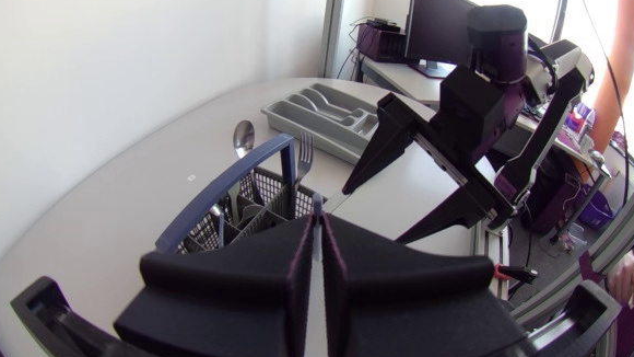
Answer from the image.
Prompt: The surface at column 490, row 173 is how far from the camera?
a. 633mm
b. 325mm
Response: a. 633mm

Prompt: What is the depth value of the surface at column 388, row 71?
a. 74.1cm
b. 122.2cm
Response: b. 122.2cm

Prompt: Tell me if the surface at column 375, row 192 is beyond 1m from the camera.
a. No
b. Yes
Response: a. No

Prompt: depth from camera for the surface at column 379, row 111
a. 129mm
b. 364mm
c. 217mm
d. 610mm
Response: c. 217mm

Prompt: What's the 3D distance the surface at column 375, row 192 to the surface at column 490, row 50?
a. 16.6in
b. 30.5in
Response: a. 16.6in

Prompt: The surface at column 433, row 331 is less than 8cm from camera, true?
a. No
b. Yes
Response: b. Yes

